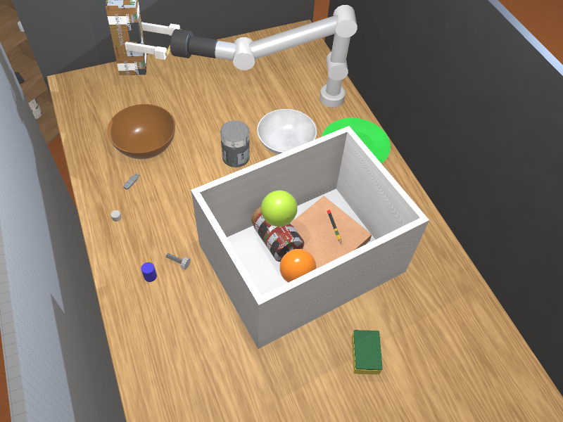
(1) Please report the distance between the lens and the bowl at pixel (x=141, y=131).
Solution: 1.54 metres
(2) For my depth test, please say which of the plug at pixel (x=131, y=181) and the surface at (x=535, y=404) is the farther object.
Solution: the plug at pixel (x=131, y=181)
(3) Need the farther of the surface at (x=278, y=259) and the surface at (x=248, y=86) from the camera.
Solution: the surface at (x=248, y=86)
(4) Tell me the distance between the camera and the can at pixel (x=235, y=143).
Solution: 1.41 metres
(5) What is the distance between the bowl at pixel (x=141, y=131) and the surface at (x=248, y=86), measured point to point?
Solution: 0.35 metres
